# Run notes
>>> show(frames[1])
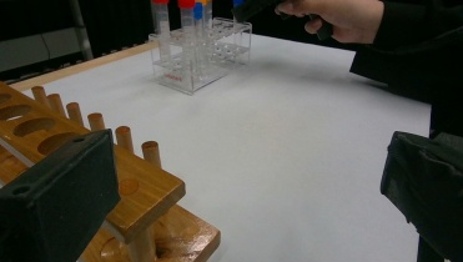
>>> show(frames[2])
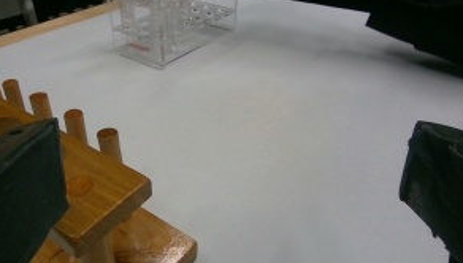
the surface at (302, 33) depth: 49.1 cm
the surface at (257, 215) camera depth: 22.3 cm
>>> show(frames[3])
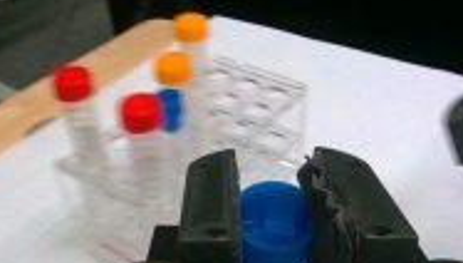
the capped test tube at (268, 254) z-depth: 8.5 cm
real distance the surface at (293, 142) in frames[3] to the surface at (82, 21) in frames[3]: 193.4 cm
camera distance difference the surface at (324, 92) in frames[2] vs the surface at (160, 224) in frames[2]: 16.4 cm
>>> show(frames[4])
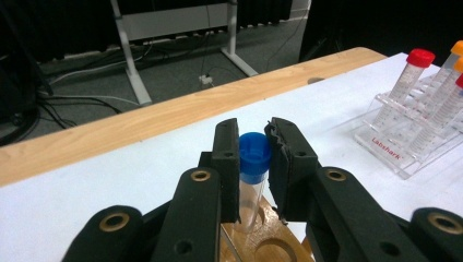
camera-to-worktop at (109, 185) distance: 25.7 cm
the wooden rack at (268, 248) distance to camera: 13.2 cm
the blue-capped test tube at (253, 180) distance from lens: 9.3 cm
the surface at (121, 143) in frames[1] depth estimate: 18.1 cm
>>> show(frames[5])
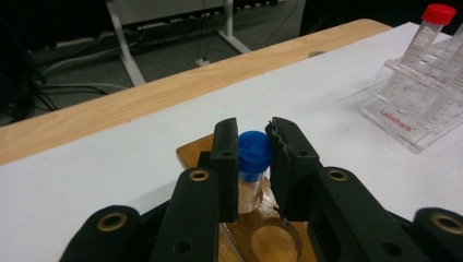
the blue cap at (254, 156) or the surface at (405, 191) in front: The blue cap at (254, 156)
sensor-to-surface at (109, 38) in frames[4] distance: 182.4 cm
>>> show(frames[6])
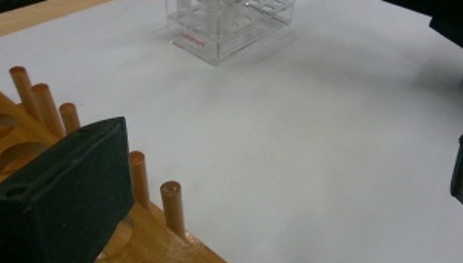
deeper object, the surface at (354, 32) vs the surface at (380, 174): The surface at (354, 32)
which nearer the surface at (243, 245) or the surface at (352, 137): The surface at (243, 245)
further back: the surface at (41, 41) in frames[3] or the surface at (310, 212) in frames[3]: The surface at (41, 41) in frames[3]
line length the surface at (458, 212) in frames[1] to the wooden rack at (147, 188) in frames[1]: 10.6 cm
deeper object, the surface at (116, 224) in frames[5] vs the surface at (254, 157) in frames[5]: The surface at (254, 157) in frames[5]
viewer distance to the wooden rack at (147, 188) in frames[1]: 12.0 cm
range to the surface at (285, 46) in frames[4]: 205.4 cm
